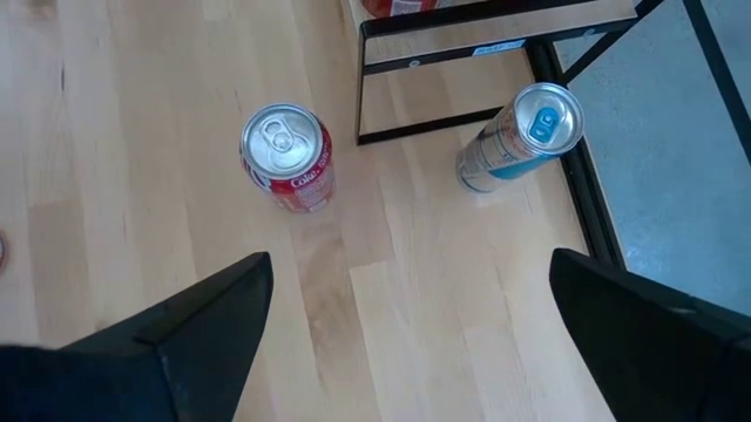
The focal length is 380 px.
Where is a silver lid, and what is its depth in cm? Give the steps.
Position in the image: (283, 136)
Endpoints: (242, 141), (322, 141)
Apparent size = 322 - 242 = 80 px
Physical size ≈ 5.4 cm
Depth = focal length · physical size / apparent size = 380 · 5.4 / 80 = 25.6 cm
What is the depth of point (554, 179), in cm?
39.8
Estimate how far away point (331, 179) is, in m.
0.331
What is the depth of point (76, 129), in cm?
37.1
